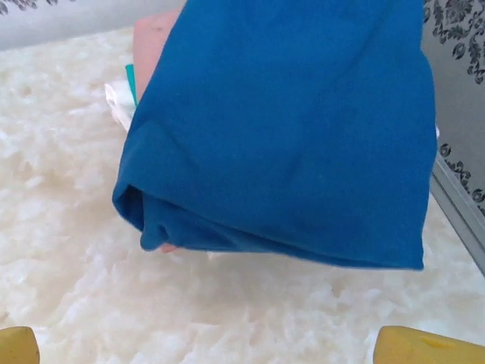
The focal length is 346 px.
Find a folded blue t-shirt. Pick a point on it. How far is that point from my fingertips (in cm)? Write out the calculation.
Where the fingertips would meet: at (207, 344), depth: about 9.3 cm
Folded blue t-shirt: at (292, 131), depth: about 22.9 cm
Ahead = object depth - fingertip depth = 22.9 - 9.3 = 13.6 cm
Right of the fingertips: about 5.8 cm
Down from the fingertips: about -9.0 cm
Total distance = sqrt(ahead^2 + right^2 + down^2) = sqrt(13.6^2 + 5.8^2 + (-9.0)^2) = 17.3 cm
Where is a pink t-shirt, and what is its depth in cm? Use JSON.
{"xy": [154, 39], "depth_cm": 30.1}
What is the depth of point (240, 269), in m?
0.283
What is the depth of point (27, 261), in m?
0.296
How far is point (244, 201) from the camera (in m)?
0.209
